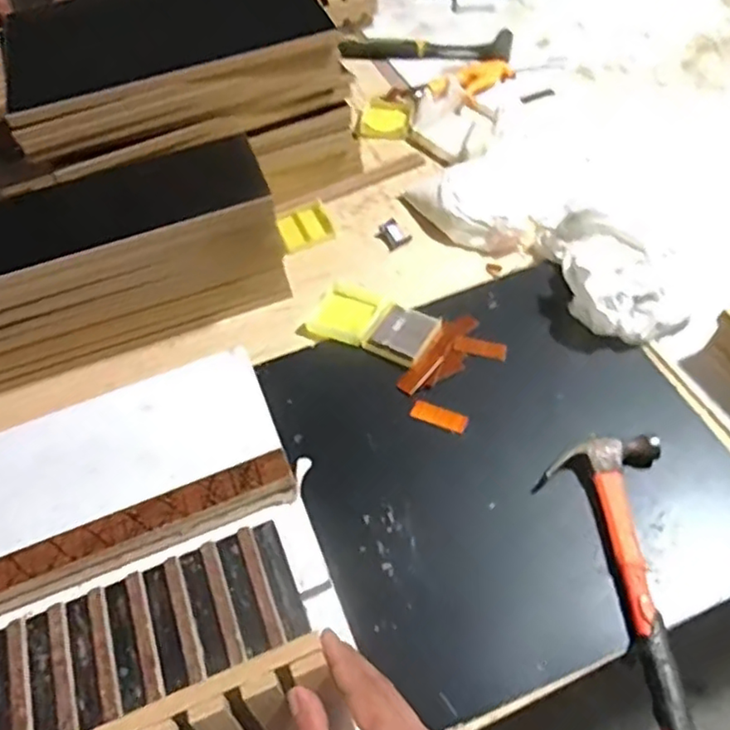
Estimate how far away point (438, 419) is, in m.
0.613
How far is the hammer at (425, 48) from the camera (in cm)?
99.0
